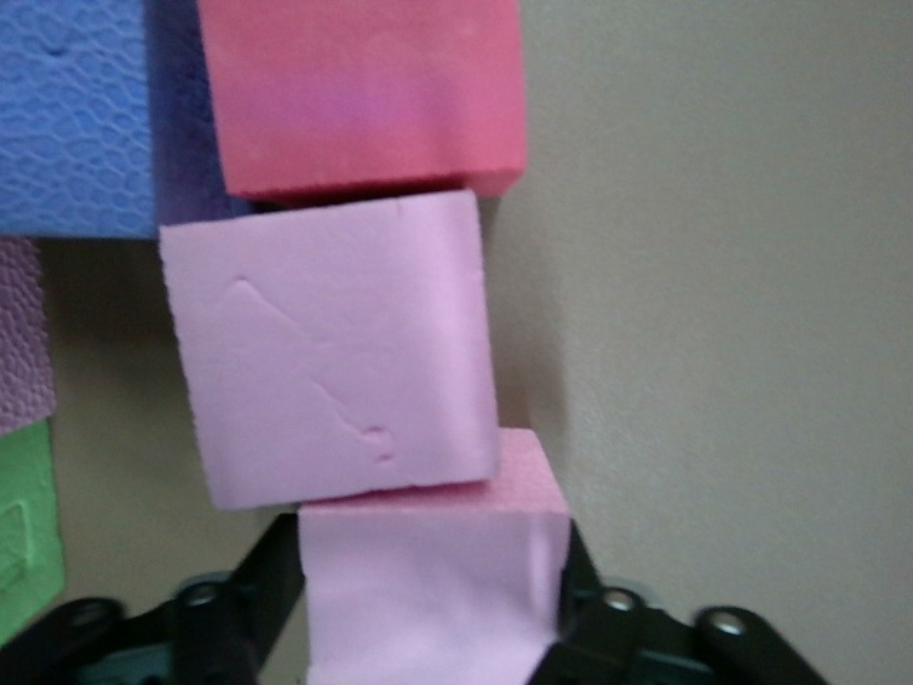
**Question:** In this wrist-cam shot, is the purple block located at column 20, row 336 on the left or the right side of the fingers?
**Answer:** Hmm, left.

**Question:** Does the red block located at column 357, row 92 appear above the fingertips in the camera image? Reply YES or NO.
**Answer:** YES.

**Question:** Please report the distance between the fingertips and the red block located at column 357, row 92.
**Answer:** It measures 126 millimeters.

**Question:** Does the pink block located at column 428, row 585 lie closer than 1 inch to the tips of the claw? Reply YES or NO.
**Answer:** NO

